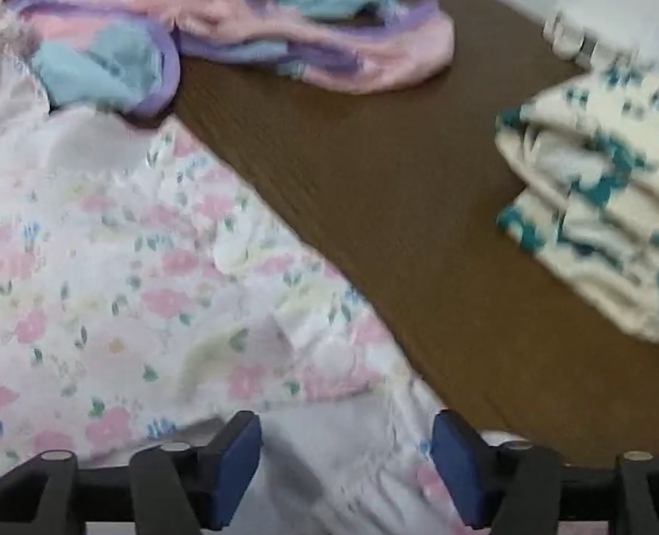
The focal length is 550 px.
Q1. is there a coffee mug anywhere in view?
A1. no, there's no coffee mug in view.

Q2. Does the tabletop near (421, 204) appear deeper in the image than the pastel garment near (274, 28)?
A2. nope

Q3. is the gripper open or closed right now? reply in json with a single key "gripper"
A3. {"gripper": "open"}

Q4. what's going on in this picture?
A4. a gripper is held over a white cloth with pink flowers on a brown surface, with a folded cream and green cloth and some pink, blue and purple fabric nearby.

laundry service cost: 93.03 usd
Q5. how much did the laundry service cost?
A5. 93.03 usd

